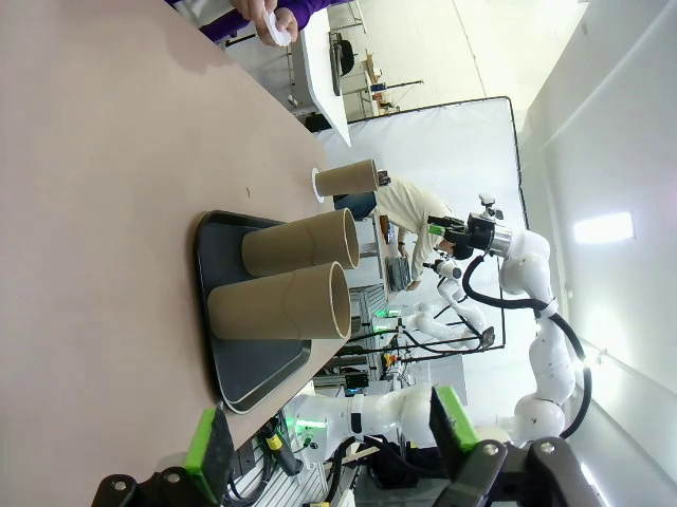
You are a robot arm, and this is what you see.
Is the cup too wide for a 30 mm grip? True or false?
True
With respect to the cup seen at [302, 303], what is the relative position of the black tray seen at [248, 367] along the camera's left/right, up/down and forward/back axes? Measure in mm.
Left 86 mm, down 103 mm and forward 125 mm
